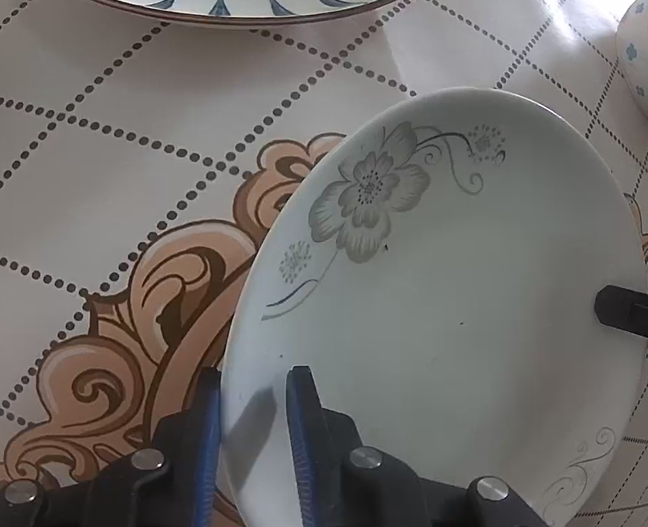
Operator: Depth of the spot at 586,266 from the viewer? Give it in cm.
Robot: 17.6 cm.
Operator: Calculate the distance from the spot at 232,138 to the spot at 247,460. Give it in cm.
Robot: 10.7 cm.
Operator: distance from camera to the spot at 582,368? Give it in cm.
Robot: 18.3 cm.
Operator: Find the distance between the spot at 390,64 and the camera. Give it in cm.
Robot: 15.7 cm.
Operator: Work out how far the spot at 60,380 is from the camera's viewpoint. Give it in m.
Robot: 0.123 m.
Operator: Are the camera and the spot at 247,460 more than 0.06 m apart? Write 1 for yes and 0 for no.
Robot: 1
